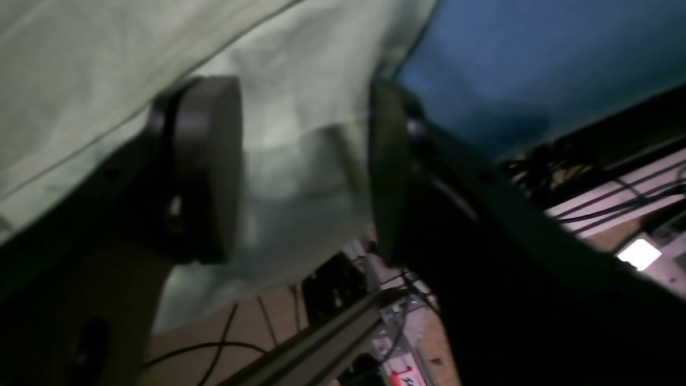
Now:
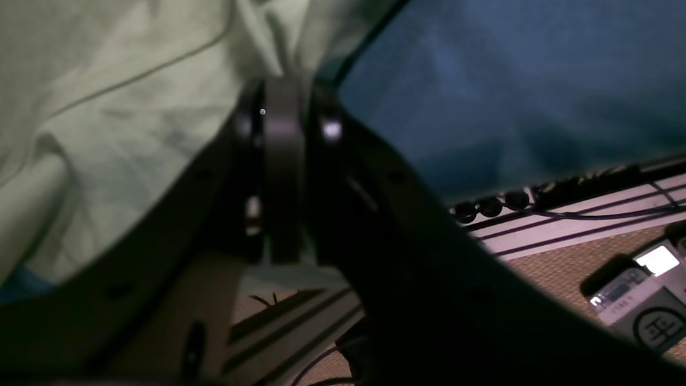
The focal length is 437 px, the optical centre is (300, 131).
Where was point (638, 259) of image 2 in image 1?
[620, 255]
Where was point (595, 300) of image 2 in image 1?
hidden
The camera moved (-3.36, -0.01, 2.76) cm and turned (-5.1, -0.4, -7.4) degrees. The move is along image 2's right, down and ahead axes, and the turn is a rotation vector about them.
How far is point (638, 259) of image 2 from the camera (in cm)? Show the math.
Match in image 1: (620, 255)
Lens distortion: small
With the camera's turn undone = (620, 255) rotated by (5.1, 0.4, 7.4) degrees = (601, 254)
Disparity in x = 601 − 638 = -37 px
Pixels from centre = 601 − 300 = 301 px
Depth = (focal length × move right − pixels from centre × move ahead) ÷ disparity = (437 × (-3.36) − 301 × 2.76) ÷ (-37) = (-1468.32 − 830.76) ÷ (-37) = -2299.08 ÷ (-37) = 62.1 cm
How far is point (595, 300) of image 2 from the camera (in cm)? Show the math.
Match in image 1: hidden, so can't triangulate
Depth ≈ 64.8 cm
